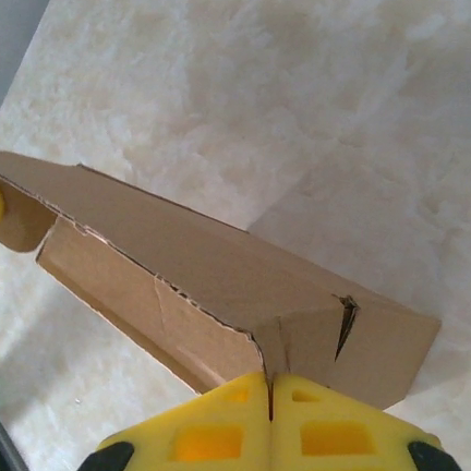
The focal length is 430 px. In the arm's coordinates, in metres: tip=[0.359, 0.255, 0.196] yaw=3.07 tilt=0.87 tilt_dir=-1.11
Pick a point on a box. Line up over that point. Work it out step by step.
Box: pixel (222, 305)
Where the gripper would land: (352, 382)
Error right in the image ≈ -0.003 m
Error up in the image ≈ 0.019 m
Image right, in the arm's axes = (cos(yaw), sin(yaw)) = (cos(3.07), sin(3.07)) = (-0.997, 0.072)
Image up, in the arm's axes = (-sin(yaw), cos(yaw)) = (-0.072, -0.997)
Move = error right × image right + error up × image up = -0.003 × (-0.997, 0.072) + 0.019 × (-0.072, -0.997) = (0.002, -0.019) m
Goal = tip + move = (0.359, 0.255) + (0.002, -0.019) = (0.361, 0.236) m
Length of the move = √(0.002² + (-0.019)²) = 0.019 m
Already lined up (within 0.02 m)? 0.019 < 0.02, so yes
